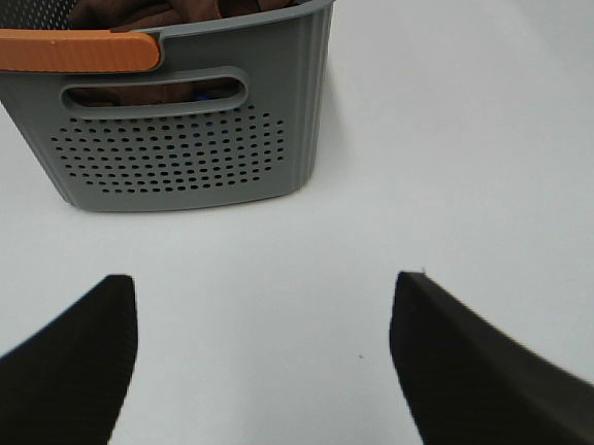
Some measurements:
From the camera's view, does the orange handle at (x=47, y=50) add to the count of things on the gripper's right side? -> no
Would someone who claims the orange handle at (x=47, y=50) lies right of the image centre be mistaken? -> yes
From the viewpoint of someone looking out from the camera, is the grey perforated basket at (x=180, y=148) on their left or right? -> left
